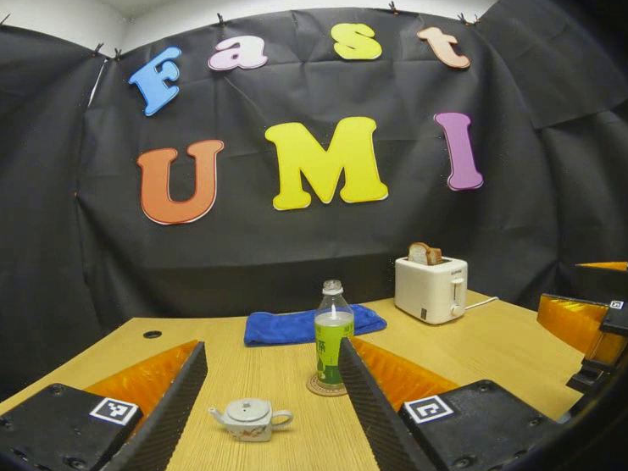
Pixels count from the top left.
<question>Is the round coaster seen at (314, 387) or is the folded blue cloth seen at (306, 322) the farther one from the camera?</question>
<answer>The folded blue cloth is deeper.</answer>
<question>Depth of the wooden table seen at (475, 346) from the viewer?</question>
<answer>Close to 16.8 inches.</answer>
<question>If you measured straight from the wooden table seen at (475, 346) to point (229, 399) with a ruler, what would you get?</question>
<answer>~18.2 inches</answer>
